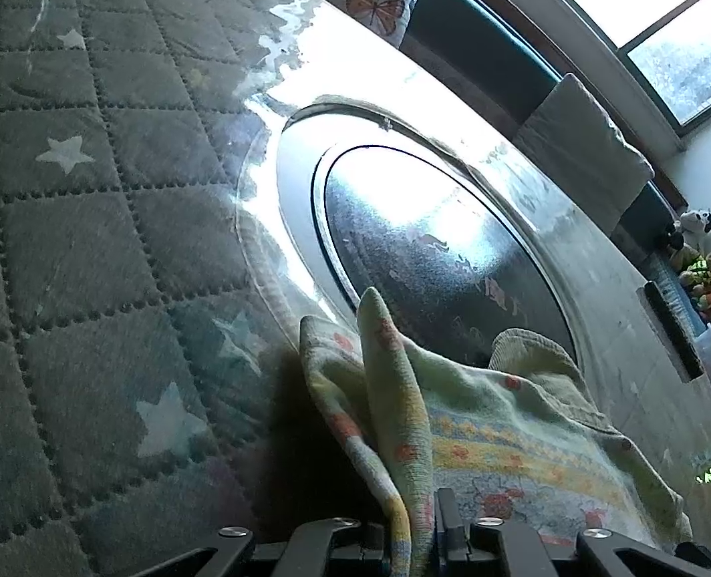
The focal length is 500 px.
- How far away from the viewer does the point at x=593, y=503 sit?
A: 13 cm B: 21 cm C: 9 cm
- B
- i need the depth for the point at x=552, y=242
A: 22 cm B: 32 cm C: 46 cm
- C
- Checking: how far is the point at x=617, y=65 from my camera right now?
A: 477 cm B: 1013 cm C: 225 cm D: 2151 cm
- C
